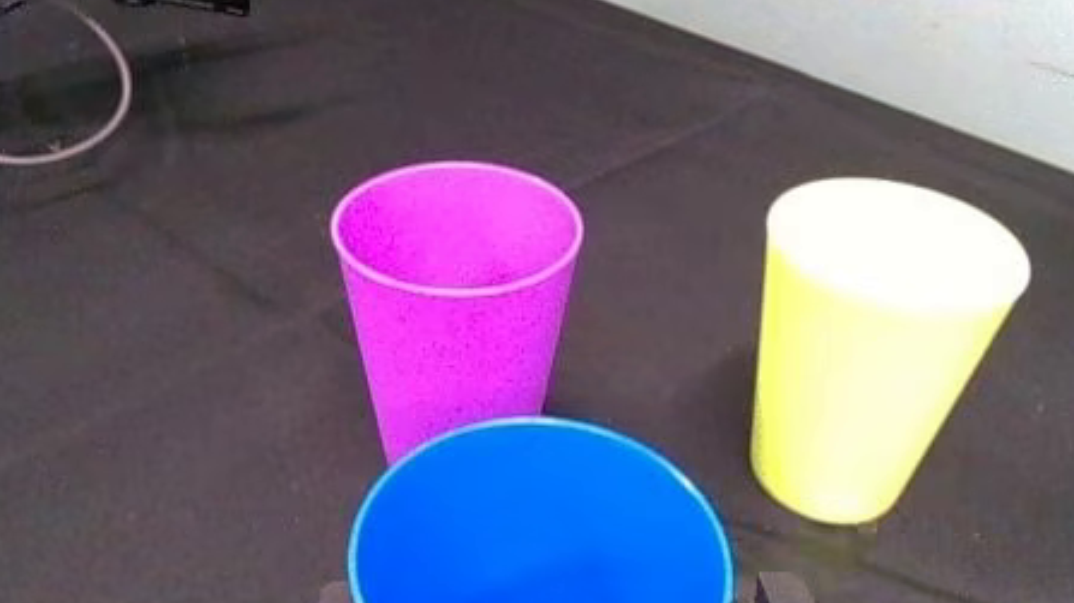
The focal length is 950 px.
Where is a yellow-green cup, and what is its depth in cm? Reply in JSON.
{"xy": [837, 428], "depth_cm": 24.5}
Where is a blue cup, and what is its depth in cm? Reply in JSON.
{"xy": [544, 572], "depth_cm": 19.8}
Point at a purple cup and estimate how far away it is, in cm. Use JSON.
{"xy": [457, 253], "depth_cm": 27.5}
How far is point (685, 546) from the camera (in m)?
0.173
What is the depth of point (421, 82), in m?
0.509
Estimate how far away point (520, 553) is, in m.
0.195
